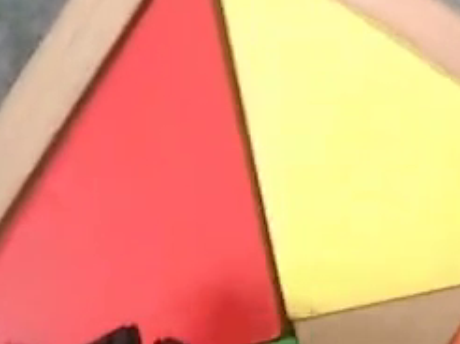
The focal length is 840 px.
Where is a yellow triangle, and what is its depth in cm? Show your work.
Position in the image: (404, 187)
Edges: (288, 309), (445, 75)
Size in the image = sqrt((445 - 288)**2 + (309 - 75)**2) = 282 px
True size ~ 4.8 cm
Depth = focal length * true size / size in the image = 840 * 4.8 / 282 = 14.3 cm
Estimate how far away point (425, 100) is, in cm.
14.4
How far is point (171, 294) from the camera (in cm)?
14.5
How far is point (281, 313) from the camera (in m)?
0.146
